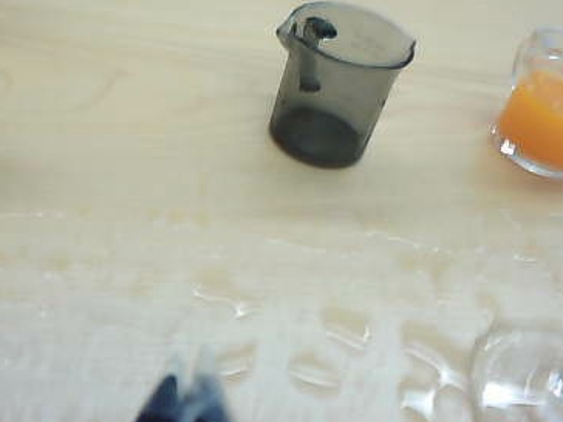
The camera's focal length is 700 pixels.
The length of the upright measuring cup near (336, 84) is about 0.08 m.
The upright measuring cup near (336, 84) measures 0.05 m across.
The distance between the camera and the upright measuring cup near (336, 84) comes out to 0.31 m.
